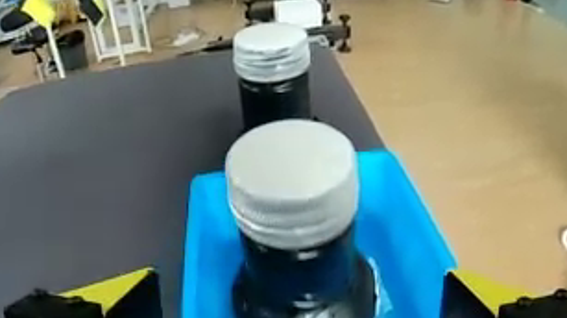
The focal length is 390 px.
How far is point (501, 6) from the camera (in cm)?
342.3
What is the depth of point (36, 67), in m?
2.62
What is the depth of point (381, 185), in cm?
33.3
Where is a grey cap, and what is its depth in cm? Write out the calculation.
Position in the image: (292, 169)
Endpoints: (228, 184), (357, 184)
Size in pixels = 357 − 228 = 129 px
Actual size ≈ 3.8 cm
Distance = focal length × actual size ÷ size in pixels = 390 × 3.8 ÷ 129 = 11.5 cm
